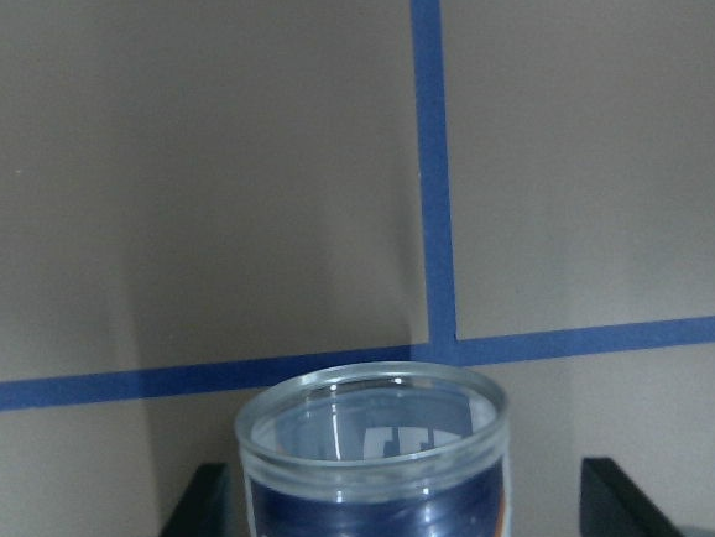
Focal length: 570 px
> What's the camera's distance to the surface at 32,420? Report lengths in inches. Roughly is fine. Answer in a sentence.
The surface at 32,420 lies at roughly 7 in from the camera.
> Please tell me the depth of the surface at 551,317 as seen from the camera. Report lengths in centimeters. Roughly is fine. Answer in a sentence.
In camera coordinates, the surface at 551,317 has a depth of 20 cm.
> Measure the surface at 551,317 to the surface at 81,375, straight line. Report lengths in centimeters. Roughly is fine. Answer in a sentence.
The distance from the surface at 551,317 to the surface at 81,375 is 16 cm.
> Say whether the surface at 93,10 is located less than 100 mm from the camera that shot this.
No
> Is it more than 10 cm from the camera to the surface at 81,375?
Yes
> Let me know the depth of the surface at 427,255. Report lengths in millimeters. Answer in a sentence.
In camera coordinates, the surface at 427,255 has a depth of 197 mm.
